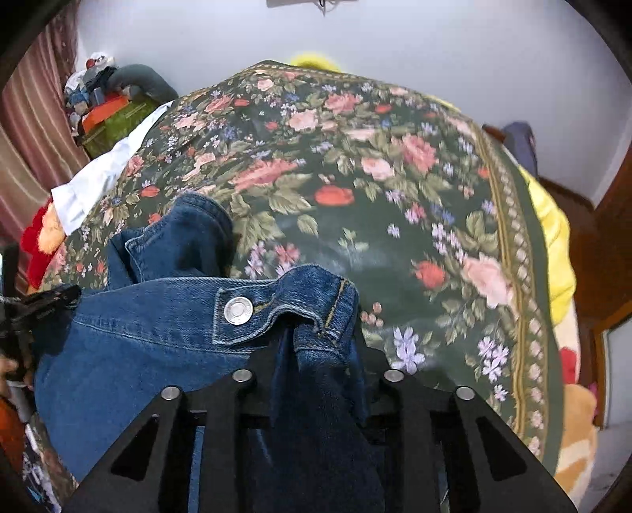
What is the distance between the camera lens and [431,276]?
0.472 feet

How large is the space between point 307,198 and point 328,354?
0.12 m

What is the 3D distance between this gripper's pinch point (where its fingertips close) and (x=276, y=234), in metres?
0.07

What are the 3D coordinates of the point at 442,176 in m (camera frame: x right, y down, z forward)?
(0.131, -0.094, 0.219)

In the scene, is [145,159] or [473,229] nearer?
[473,229]

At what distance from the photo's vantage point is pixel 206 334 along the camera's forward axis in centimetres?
11.6

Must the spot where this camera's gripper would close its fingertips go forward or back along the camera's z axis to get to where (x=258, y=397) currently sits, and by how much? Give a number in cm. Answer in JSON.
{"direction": "back", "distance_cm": 6.0}

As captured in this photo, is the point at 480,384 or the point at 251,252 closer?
the point at 480,384

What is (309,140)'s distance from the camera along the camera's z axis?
9.79 inches

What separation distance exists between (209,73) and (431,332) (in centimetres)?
153.6

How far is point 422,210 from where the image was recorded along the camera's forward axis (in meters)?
0.18

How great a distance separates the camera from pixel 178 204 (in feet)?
0.44

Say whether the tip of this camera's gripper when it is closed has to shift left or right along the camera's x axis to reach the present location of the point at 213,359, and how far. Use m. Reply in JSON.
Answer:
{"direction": "left", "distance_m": 0.058}

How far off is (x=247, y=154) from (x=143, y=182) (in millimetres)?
218

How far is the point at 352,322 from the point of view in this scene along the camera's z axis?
11.3 cm

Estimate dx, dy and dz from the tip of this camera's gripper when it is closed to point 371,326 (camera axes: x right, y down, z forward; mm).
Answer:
(31, 0, 13)

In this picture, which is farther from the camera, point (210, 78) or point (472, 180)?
point (210, 78)

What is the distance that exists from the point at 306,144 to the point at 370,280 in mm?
174

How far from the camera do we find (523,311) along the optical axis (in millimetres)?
134

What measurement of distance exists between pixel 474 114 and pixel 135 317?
1.45 meters

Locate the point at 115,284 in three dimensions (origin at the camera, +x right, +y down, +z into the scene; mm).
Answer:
(-209, 19, 184)

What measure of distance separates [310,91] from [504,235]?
16.20 inches

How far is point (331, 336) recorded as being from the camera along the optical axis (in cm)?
10.5

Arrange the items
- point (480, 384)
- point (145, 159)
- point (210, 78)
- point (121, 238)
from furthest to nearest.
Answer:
point (210, 78)
point (145, 159)
point (121, 238)
point (480, 384)

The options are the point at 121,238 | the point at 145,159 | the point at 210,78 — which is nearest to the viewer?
the point at 121,238

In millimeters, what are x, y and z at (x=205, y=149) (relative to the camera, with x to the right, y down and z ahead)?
(-192, -199, 346)

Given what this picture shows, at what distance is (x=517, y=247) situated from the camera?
0.17 meters
